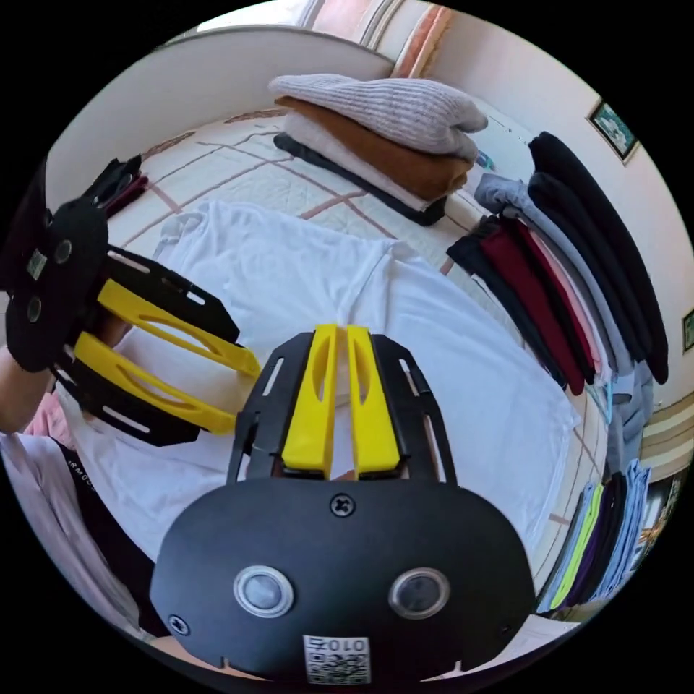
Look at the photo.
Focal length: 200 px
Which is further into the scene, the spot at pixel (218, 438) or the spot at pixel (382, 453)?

The spot at pixel (218, 438) is further.

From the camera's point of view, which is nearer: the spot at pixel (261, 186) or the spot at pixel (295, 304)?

The spot at pixel (295, 304) is closest.

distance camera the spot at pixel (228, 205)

22.1 cm, roughly.

